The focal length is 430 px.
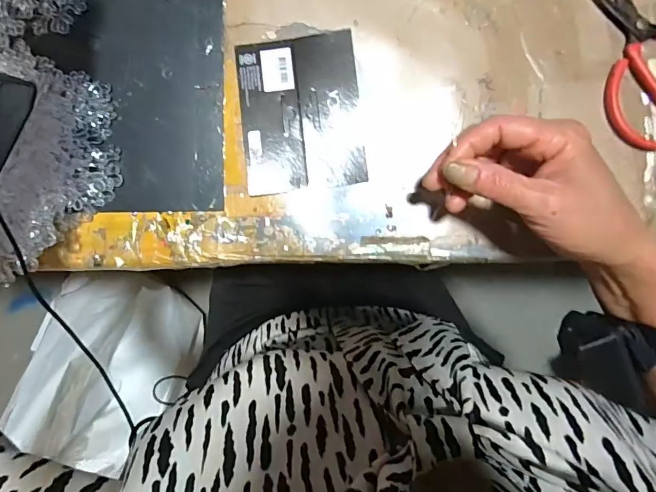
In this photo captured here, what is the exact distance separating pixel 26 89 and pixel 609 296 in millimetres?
405

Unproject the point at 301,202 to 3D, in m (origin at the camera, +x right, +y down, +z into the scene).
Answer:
(-0.024, -0.037, 0.354)

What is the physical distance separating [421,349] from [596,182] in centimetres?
14.7

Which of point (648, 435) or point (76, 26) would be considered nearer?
point (648, 435)

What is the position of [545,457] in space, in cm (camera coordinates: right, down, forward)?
(9.5, 9.3, 22.1)

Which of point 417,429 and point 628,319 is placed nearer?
point 417,429

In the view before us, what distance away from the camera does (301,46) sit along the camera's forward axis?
1.130 ft

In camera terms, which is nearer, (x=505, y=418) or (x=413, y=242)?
(x=505, y=418)

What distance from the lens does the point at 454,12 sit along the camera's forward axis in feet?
1.128

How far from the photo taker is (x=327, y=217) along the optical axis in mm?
356

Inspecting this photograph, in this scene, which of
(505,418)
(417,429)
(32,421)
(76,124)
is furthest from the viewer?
(32,421)

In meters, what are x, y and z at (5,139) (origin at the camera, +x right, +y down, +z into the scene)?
(-0.207, -0.068, 0.240)

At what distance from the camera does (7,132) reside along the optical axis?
0.240 metres

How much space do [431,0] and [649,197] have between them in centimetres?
22.4

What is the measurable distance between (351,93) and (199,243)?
18.0 cm

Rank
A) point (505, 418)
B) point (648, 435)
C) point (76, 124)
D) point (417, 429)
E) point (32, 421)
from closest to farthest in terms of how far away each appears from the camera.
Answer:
1. point (417, 429)
2. point (505, 418)
3. point (648, 435)
4. point (76, 124)
5. point (32, 421)

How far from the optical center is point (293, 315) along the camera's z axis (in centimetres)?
44.2

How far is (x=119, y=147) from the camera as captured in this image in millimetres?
344

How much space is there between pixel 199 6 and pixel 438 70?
21.2 centimetres

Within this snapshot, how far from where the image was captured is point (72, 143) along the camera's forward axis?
0.324 m

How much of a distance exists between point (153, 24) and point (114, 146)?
4.53 inches

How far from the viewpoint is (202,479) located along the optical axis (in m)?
0.206

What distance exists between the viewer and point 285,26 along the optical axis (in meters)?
0.346
